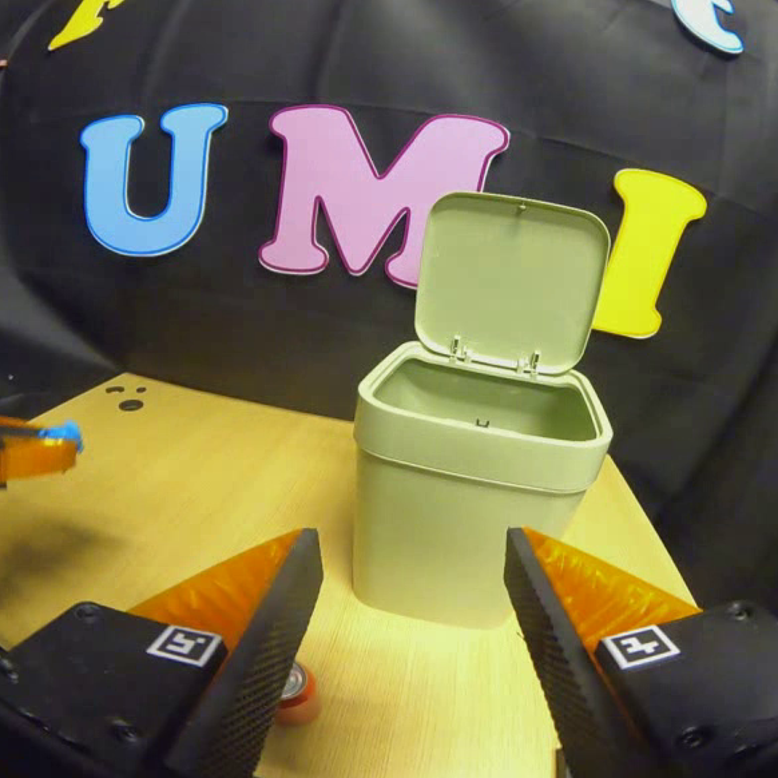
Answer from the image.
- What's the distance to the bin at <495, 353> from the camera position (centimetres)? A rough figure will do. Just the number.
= 47
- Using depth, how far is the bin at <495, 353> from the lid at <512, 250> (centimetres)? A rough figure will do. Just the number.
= 13
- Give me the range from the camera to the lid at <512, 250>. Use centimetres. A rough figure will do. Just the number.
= 42
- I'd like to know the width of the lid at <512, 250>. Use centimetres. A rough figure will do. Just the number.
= 19
